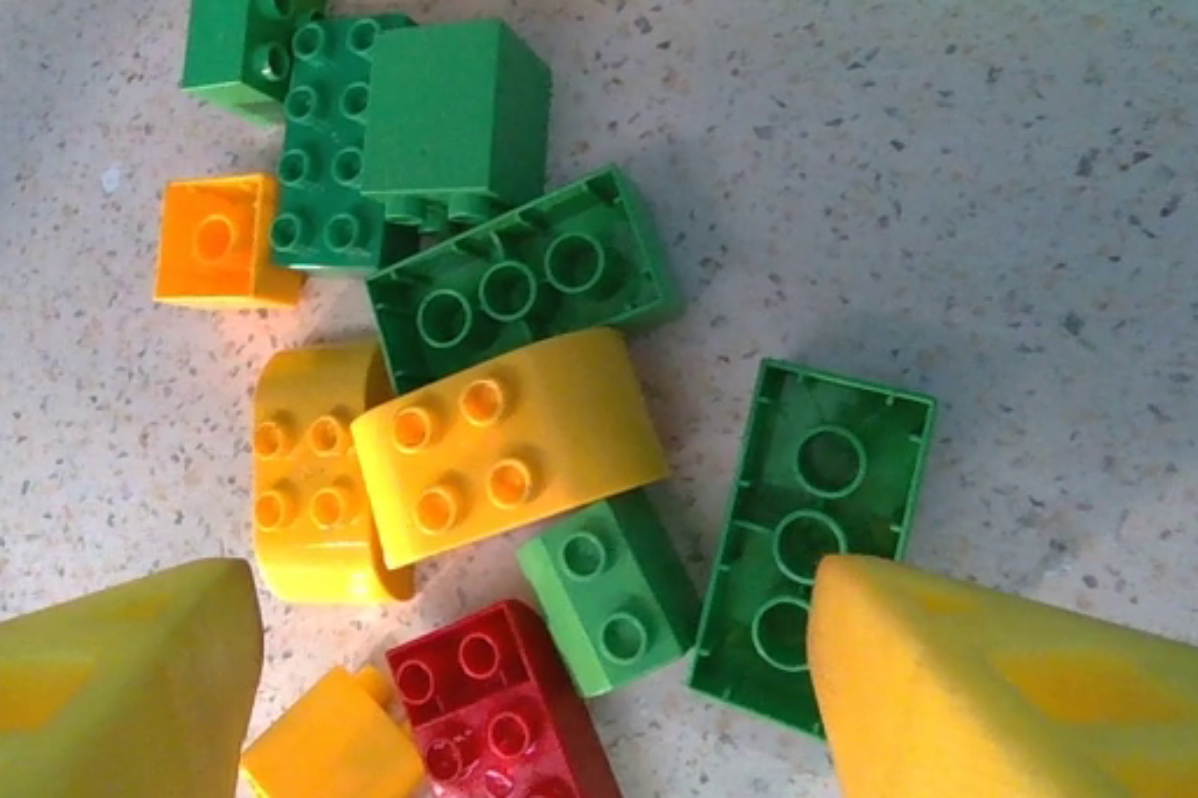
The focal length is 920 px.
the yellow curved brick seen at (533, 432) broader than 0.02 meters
Yes
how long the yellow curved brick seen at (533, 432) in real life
~0.058 meters
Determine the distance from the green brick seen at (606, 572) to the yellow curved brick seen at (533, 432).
~0.030 meters
